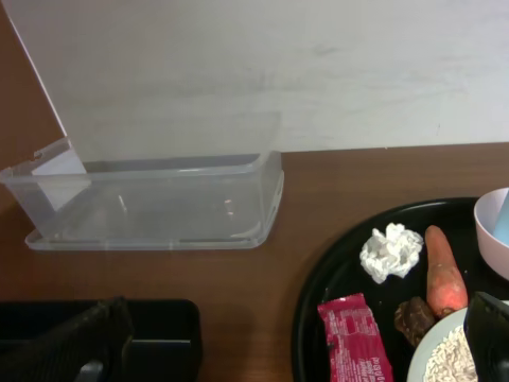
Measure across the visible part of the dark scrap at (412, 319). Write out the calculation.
Actual span ≈ 3.0 cm
Endpoints: (401, 331), (428, 305)
Span in pixels = √((428 - 401)² + (331 - 305)²) = 37 px
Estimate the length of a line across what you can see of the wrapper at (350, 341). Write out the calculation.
Actual span ≈ 4.1 cm
Endpoints: (328, 345), (380, 336)
Span in pixels = √((380 - 328)² + (345 - 336)²) = 53 px
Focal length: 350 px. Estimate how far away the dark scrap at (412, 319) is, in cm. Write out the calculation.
Depth = focal length · actual span / span in pixels = 350 · 3.0 / 37 = 28.4 cm
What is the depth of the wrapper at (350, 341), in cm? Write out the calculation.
Depth = focal length · actual span / span in pixels = 350 · 4.1 / 53 = 27.1 cm
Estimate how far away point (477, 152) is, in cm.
56.0
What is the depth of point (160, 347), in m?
0.289
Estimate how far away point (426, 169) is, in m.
0.526
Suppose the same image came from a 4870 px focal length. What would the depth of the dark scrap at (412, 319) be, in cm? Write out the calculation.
Depth = focal length · actual span / span in pixels = 4870 · 3.0 / 37 = 394.9 cm
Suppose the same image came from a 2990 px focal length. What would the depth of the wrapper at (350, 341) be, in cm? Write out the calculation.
Depth = focal length · actual span / span in pixels = 2990 · 4.1 / 53 = 231.3 cm
